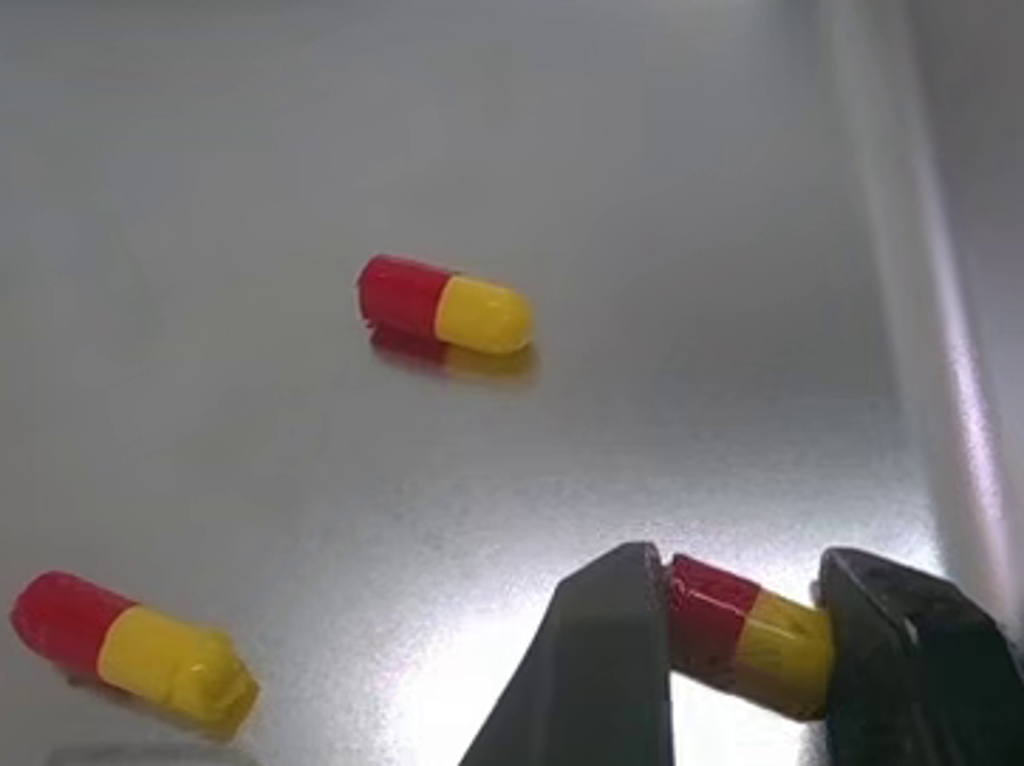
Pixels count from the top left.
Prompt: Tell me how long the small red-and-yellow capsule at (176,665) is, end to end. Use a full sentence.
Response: The estimated length of the small red-and-yellow capsule at (176,665) is 0.9 inches.

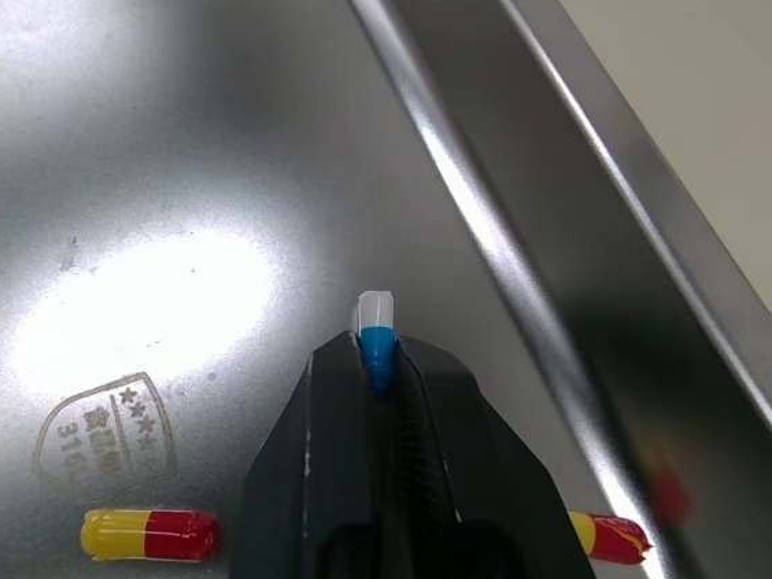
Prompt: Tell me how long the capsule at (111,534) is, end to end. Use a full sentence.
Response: The estimated length of the capsule at (111,534) is 0.9 inches.

